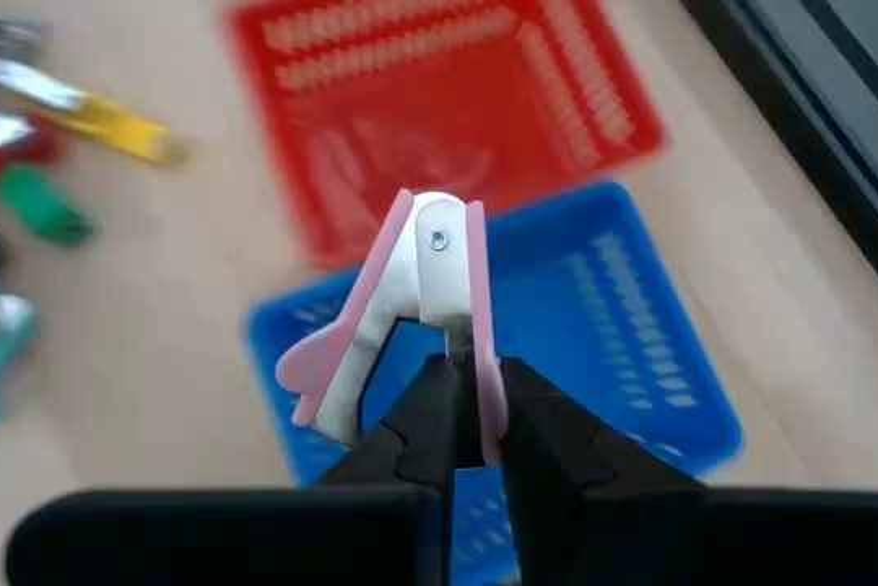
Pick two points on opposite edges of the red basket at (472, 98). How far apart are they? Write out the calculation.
Physical size ≈ 15.9 cm
Edges: (276, 142), (608, 28)
Size in the image = √((608 − 276)² + (142 − 28)²) = 351 px
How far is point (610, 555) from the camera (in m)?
0.053
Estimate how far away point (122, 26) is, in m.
0.256
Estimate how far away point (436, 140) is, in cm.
26.3
